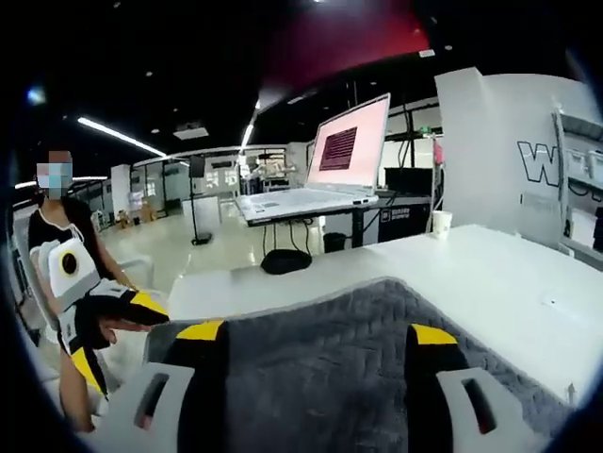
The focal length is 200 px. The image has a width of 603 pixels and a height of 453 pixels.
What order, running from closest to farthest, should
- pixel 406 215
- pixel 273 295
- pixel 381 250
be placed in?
pixel 273 295 → pixel 381 250 → pixel 406 215

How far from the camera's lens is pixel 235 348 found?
175 mm

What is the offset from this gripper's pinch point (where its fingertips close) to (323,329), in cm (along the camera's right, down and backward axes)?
(0.2, 5.4, -8.4)

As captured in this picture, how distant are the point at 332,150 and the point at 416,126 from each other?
3.393m

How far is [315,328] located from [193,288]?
0.223m

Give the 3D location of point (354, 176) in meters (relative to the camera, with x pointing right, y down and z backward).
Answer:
(0.094, -0.129, -0.415)

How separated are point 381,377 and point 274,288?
0.214 metres

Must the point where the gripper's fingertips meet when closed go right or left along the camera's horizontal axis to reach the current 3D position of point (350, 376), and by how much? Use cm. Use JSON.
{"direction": "right", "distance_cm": 2.3}

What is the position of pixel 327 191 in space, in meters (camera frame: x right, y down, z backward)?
(0.040, -0.111, -0.497)

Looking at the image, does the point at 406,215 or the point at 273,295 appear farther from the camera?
the point at 406,215

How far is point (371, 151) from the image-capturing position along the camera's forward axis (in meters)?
0.375

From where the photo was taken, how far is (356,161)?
1.360 feet

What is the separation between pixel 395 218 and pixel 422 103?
2410mm

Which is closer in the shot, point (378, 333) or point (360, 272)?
point (378, 333)

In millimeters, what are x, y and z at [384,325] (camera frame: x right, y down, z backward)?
(87, 107, -209)

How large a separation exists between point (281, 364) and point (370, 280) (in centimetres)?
18.4

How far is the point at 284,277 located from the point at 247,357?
0.185 metres

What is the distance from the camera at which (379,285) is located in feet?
0.885

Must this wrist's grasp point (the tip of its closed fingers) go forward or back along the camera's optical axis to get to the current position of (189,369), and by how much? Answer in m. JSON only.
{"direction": "back", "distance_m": 0.070}

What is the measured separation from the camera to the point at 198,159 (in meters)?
2.724

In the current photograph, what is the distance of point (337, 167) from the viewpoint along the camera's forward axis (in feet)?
1.569

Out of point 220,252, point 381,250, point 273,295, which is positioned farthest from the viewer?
point 220,252

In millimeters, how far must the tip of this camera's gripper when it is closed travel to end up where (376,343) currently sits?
100

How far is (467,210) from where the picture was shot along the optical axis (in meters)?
1.751

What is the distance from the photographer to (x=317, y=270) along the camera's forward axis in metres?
0.370

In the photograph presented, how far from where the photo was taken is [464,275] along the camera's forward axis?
0.306 m

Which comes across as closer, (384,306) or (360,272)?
(384,306)
